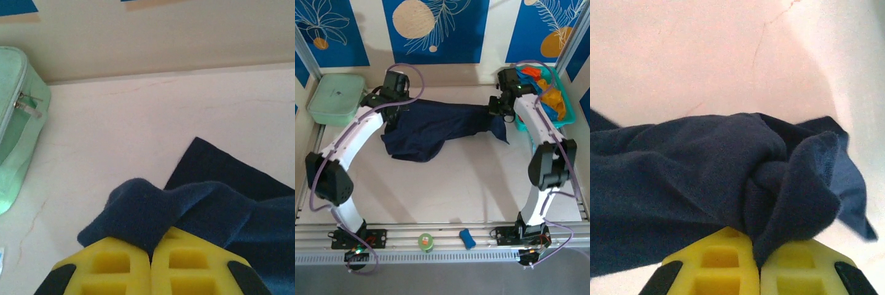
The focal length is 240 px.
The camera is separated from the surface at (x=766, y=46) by 25.9 centimeters.
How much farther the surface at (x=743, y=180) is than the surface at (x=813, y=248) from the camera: 2.1 centimeters.
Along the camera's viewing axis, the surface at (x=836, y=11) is 24.2 centimeters out.
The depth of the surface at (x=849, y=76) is 24.0 centimeters.
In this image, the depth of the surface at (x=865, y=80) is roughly 23.6 centimeters.
